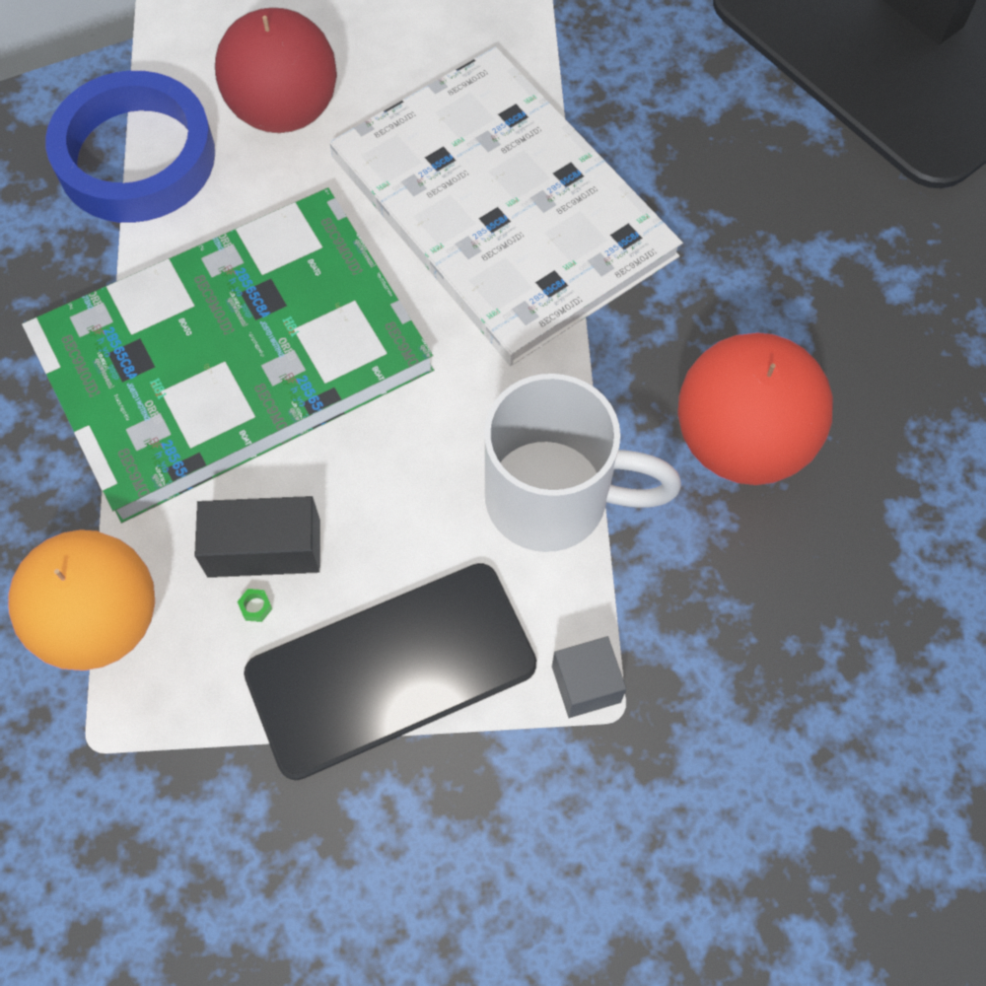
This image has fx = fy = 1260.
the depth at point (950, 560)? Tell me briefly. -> Close to 0.705m.
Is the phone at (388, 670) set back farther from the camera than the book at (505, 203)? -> no
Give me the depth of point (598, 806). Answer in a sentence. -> The depth is 0.650m.
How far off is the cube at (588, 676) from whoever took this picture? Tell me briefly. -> About 0.647m.
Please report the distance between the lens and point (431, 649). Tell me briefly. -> About 0.674m.
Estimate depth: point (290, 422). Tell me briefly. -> Maybe 0.716m.
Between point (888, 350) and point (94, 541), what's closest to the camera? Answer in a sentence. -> That's point (94, 541).
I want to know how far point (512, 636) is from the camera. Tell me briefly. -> Roughly 0.677m.
